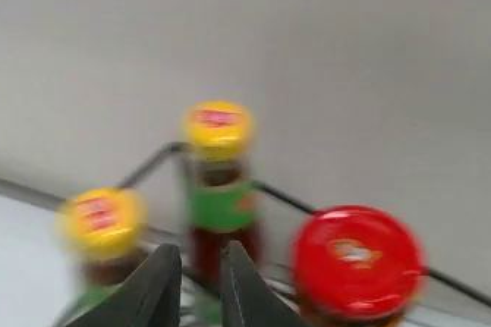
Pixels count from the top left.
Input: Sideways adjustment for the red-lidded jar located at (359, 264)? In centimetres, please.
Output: right: 7.3 centimetres
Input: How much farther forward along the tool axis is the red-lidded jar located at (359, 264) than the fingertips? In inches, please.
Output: ~2.7 inches
